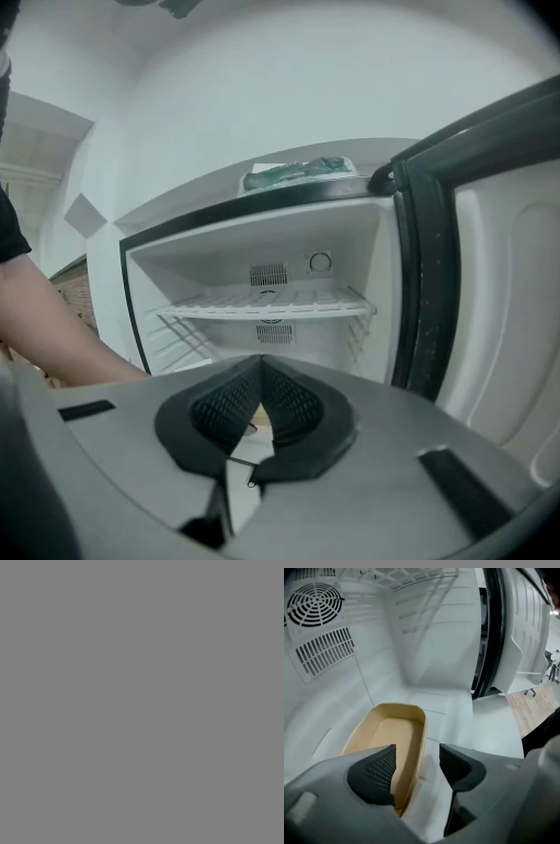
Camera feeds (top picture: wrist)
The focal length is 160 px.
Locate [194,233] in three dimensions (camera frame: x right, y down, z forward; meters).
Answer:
(-0.102, -0.057, 0.180)

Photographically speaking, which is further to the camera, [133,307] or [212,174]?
[212,174]

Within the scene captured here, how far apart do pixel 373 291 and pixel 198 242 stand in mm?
244

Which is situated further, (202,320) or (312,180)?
(202,320)

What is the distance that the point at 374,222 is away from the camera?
0.514 ft

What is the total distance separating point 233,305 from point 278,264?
151 mm

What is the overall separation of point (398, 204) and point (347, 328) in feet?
0.946

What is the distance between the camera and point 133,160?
1.675ft

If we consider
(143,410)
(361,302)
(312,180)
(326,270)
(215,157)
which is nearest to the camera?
(143,410)

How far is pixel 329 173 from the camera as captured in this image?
0.192 metres

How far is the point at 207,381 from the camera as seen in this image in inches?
2.57

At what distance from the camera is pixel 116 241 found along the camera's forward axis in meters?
0.624

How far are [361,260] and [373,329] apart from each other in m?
0.092

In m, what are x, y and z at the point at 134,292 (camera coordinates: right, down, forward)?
(-0.250, 0.022, 0.225)

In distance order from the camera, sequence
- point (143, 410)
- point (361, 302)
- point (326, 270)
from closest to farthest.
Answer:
point (143, 410) → point (361, 302) → point (326, 270)

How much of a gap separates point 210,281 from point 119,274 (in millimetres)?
680

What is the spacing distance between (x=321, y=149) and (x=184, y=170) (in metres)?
0.457

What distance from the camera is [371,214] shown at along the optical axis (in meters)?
0.148

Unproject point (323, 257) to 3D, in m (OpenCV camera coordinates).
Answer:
(0.094, -0.048, 0.357)

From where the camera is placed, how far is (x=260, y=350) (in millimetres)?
422

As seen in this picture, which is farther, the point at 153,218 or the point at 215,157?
the point at 153,218

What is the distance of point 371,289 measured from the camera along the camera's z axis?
0.642 ft

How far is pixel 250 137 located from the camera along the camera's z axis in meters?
0.399
